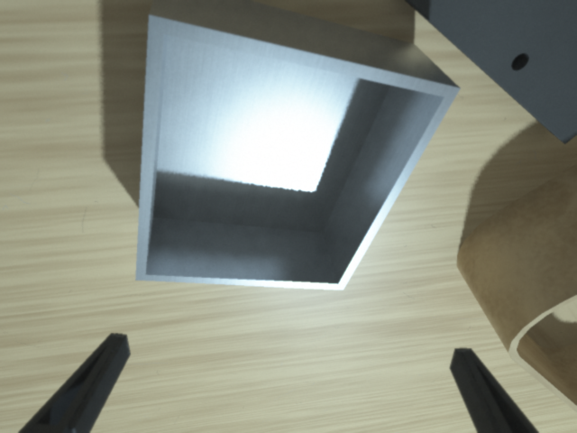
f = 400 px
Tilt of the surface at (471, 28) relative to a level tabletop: 0°
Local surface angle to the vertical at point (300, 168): 90°
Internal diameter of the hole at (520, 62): 0.6 cm
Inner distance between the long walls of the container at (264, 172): 7.3 cm
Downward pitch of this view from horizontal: 46°
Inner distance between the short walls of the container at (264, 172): 8.2 cm
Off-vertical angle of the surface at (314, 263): 0°
